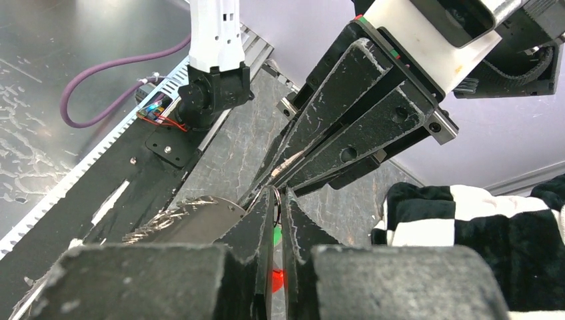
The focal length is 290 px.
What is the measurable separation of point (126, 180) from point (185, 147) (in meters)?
0.104

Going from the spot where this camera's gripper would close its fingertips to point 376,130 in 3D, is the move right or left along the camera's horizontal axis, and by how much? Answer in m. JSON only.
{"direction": "right", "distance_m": 0.049}

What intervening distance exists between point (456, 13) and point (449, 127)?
5.5 cm

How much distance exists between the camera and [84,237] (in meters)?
0.358

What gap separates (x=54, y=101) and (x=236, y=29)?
0.281 meters

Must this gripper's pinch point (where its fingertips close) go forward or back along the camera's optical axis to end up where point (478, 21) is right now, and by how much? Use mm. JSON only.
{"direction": "back", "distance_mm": 40}

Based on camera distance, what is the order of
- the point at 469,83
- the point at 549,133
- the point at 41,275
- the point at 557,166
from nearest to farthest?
1. the point at 469,83
2. the point at 41,275
3. the point at 549,133
4. the point at 557,166

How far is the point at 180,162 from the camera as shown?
0.457 meters

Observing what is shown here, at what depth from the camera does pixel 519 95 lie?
17.4cm

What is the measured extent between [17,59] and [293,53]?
1.689ft

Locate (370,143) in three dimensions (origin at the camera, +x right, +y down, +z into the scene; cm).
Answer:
(4.6, -0.9, 14.8)

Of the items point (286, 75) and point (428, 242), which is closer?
point (428, 242)

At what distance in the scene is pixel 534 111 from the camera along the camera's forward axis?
616mm

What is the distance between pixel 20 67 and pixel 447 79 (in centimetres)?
52.9

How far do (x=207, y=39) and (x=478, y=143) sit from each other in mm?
695

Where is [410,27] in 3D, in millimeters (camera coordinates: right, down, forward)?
(61, -63, 134)

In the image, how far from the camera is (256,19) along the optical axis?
0.670 meters

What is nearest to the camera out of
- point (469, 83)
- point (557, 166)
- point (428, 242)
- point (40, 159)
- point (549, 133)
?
point (469, 83)

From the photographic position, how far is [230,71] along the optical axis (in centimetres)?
39.3

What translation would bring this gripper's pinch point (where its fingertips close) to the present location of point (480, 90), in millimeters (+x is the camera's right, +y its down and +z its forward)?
(130, -62, 34)

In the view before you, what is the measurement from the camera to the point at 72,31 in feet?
1.522

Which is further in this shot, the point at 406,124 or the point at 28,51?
the point at 28,51

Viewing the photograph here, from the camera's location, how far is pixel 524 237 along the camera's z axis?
0.447m

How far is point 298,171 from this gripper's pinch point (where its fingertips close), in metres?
0.019

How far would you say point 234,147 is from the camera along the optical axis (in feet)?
1.745

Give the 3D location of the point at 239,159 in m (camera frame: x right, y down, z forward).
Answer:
(-0.076, -0.002, 0.526)
